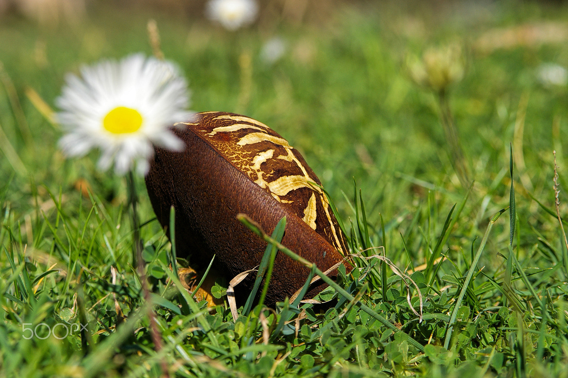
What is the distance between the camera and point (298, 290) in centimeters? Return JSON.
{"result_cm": 14.0}

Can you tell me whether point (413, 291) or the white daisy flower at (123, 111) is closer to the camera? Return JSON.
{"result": "white daisy flower at (123, 111)"}

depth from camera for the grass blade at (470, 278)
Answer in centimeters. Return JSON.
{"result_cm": 14.0}

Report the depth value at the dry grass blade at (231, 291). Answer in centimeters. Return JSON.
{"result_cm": 14.1}

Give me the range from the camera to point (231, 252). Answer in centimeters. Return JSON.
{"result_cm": 13.8}

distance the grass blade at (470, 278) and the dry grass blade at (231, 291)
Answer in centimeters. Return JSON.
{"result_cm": 5.4}

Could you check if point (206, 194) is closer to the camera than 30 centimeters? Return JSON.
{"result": true}

